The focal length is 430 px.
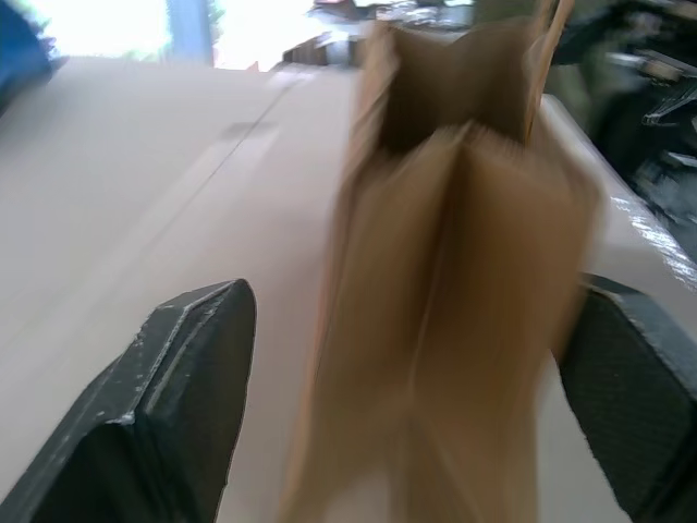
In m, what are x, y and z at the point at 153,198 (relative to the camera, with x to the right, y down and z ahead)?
(-0.152, -0.048, 0.333)

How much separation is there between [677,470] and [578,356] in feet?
0.074

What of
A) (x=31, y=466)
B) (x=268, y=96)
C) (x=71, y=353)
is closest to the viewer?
(x=31, y=466)

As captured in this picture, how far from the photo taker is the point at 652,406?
0.207 ft

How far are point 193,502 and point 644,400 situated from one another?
0.226 feet

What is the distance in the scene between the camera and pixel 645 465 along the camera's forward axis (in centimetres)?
6.4

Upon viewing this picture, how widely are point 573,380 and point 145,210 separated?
1.021ft

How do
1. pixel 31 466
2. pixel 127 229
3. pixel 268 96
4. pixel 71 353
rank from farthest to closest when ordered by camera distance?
pixel 268 96 → pixel 127 229 → pixel 71 353 → pixel 31 466

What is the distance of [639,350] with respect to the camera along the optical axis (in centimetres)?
6.6

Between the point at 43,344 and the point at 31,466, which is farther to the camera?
the point at 43,344

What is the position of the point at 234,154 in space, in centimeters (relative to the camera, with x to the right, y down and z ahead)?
(-10.7, -10.0, 40.4)

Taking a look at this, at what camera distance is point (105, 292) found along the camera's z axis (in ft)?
0.799

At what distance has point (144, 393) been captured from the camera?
0.187 feet

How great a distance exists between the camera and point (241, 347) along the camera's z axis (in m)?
0.086

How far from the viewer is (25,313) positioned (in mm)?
226

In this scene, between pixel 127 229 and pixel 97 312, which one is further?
pixel 127 229

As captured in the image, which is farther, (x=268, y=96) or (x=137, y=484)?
(x=268, y=96)

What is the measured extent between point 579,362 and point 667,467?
0.021 meters

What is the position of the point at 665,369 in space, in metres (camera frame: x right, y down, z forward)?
(0.045, 0.016, 0.061)

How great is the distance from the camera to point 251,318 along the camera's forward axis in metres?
0.093

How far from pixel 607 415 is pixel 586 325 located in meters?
0.016

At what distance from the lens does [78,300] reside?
0.237m
